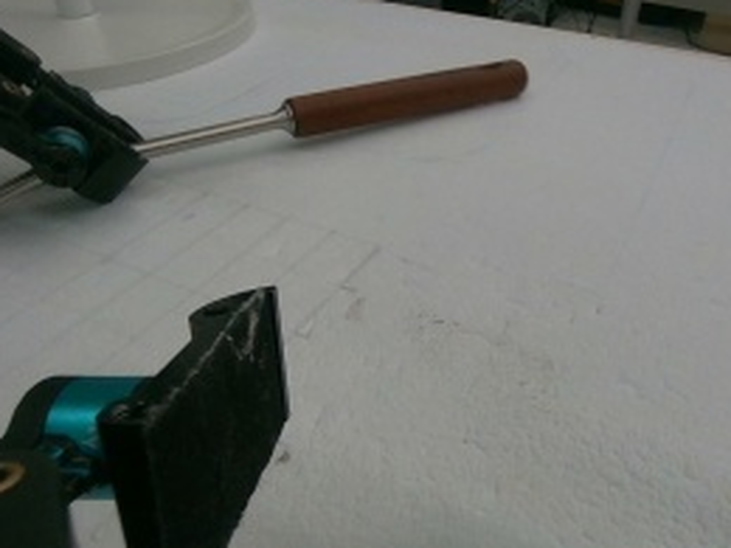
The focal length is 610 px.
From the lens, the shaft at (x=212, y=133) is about 258 millimeters away.
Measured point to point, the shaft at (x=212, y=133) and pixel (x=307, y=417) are 146 millimeters apart.
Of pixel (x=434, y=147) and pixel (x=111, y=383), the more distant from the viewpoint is pixel (x=434, y=147).
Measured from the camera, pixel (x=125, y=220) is 234 millimeters away.
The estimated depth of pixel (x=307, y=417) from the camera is 155 millimeters.
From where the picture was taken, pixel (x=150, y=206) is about 242 millimeters away.
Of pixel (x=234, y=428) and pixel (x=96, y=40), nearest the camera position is pixel (x=234, y=428).
